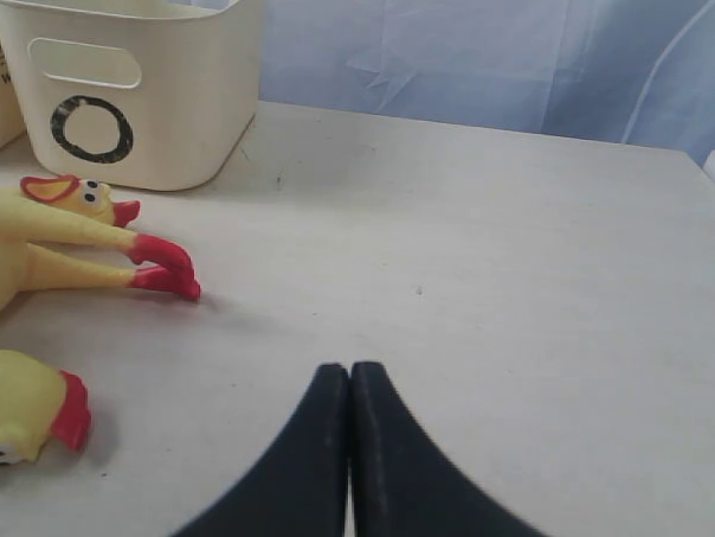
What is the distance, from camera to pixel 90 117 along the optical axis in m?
0.442

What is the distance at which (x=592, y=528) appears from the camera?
0.291m

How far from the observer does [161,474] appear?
0.288 meters

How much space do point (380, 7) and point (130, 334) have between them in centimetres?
53.5

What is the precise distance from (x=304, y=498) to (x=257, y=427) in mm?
254

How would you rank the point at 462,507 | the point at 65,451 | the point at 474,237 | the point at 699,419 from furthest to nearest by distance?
the point at 474,237, the point at 699,419, the point at 65,451, the point at 462,507

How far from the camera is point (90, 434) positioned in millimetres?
301

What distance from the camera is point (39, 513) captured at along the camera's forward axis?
0.266 m

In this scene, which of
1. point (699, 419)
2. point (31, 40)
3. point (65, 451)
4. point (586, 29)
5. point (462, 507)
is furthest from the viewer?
point (586, 29)

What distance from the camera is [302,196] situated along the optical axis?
1.671ft

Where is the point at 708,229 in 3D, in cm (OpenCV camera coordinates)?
(31.8, -3.6, 53.7)

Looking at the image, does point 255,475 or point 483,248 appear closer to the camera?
point 255,475

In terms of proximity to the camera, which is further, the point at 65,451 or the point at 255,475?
the point at 65,451

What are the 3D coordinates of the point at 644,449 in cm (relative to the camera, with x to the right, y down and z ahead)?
(15.9, 10.0, 33.2)

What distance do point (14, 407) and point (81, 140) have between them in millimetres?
256

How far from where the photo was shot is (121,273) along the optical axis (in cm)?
38.3

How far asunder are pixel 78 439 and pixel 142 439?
0.030 metres

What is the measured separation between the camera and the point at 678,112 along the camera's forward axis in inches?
30.01

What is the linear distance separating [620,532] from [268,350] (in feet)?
0.687

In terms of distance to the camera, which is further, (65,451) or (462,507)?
(65,451)

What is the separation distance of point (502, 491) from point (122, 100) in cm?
36.3

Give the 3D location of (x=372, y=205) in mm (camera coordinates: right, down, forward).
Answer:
(13, -55, 509)

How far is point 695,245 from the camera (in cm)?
51.2
